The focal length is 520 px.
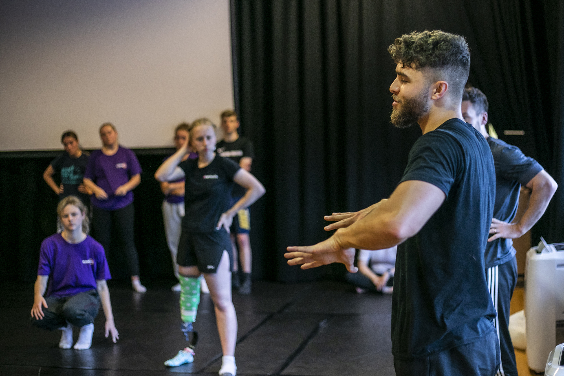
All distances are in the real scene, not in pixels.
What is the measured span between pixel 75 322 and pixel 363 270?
89.0 inches

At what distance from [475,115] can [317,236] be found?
2.78 meters

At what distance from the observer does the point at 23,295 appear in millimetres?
4508

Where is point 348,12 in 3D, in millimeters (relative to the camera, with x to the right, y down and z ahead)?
(585, -1540, 4551)

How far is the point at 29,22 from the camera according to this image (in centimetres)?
506

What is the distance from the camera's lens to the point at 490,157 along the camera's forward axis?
4.06 feet

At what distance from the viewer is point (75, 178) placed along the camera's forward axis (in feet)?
15.4

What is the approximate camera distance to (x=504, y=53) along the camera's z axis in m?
3.82

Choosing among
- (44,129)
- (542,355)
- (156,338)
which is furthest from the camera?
(44,129)

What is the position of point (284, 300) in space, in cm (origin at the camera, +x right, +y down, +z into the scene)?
(2, 90, 416)

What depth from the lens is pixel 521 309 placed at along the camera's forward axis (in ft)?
11.8

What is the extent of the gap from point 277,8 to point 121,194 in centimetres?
215

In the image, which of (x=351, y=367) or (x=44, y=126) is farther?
(x=44, y=126)

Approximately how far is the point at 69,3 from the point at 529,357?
15.8ft

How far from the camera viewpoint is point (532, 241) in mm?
4121

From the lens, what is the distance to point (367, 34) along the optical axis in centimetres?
450

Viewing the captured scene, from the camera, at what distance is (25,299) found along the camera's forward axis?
171 inches

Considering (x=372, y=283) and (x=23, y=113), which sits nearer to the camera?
(x=372, y=283)

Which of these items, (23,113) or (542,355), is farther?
(23,113)

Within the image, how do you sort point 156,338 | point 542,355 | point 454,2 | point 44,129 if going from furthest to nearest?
point 44,129 → point 454,2 → point 156,338 → point 542,355

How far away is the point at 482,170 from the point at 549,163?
113 inches

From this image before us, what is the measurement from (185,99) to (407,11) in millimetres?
2124

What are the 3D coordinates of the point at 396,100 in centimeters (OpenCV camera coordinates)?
(27, -21, 123)
